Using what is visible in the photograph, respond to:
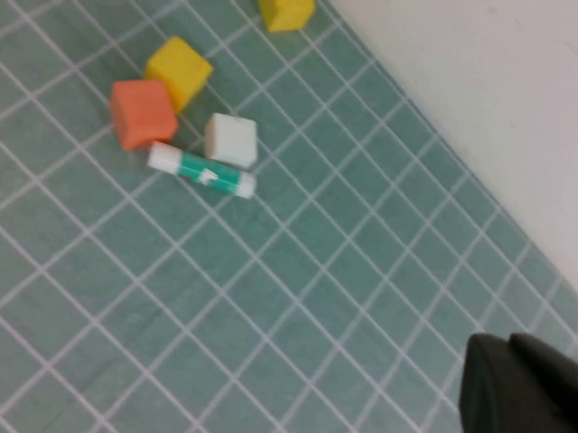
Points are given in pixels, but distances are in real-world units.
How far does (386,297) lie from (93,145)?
282mm

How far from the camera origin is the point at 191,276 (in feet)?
1.406

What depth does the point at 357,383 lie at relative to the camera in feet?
1.521

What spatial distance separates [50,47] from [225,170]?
0.530ft

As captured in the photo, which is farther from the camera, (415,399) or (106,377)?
(415,399)

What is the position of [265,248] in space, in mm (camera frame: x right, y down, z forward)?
(-14, 21, 460)

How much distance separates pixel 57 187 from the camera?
15.85 inches

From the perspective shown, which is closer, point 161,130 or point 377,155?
point 161,130

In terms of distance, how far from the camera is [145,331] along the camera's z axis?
40.5cm

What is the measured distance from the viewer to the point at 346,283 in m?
0.484

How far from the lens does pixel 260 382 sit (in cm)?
43.1

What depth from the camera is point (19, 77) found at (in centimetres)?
40.6

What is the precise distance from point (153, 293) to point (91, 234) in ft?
0.207

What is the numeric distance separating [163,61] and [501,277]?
0.387 metres

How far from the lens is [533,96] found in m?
0.449

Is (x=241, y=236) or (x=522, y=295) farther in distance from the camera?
(x=522, y=295)

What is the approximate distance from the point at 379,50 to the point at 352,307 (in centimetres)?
25.6

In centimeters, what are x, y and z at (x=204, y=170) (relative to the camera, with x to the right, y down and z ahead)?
(-6.0, -4.2, 42.4)

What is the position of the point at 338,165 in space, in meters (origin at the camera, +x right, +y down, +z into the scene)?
(0.052, -0.055, 0.507)

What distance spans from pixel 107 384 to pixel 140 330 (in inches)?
1.69

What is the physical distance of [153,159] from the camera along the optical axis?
1.375ft
